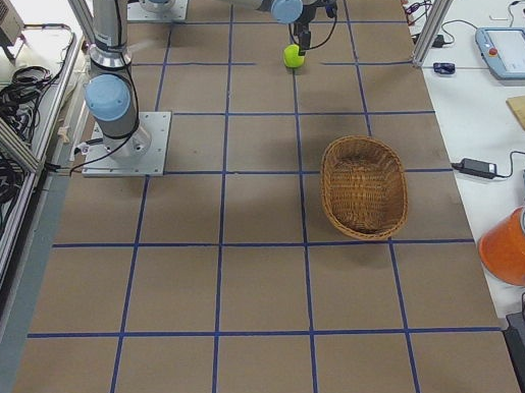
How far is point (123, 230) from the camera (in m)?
1.084
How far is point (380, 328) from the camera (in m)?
0.948
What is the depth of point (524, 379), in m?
0.888
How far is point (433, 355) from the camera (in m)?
0.913
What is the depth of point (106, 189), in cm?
115.1
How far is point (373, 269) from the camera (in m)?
1.026
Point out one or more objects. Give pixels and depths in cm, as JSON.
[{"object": "black power adapter", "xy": [482, 169], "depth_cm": 125.3}, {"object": "wicker basket", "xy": [364, 186], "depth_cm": 112.8}, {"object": "small blue device", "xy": [440, 67], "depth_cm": 149.2}]
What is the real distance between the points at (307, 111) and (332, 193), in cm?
34.1
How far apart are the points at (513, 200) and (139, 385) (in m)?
1.226
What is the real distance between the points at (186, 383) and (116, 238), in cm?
43.5
